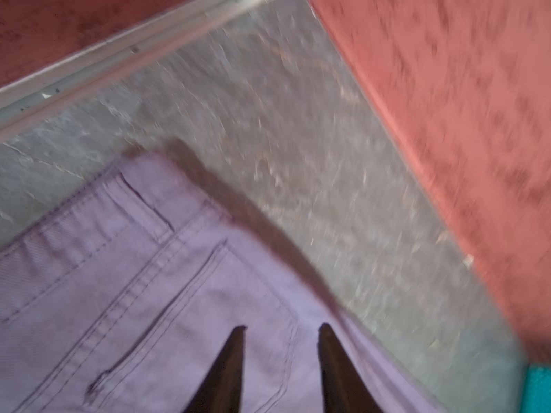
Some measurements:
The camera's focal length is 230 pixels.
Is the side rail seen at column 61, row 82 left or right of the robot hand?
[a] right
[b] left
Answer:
[b]
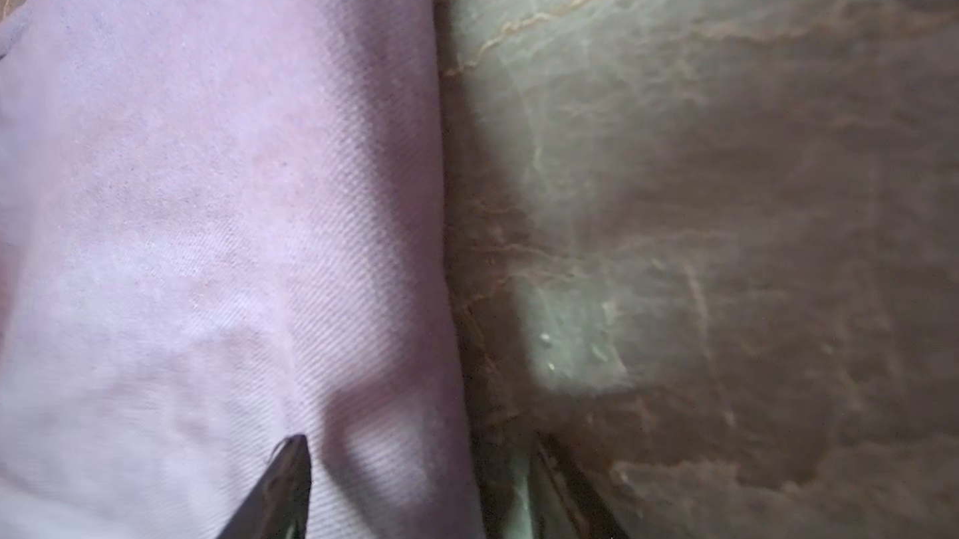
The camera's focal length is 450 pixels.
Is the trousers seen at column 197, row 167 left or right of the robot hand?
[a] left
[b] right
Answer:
[a]
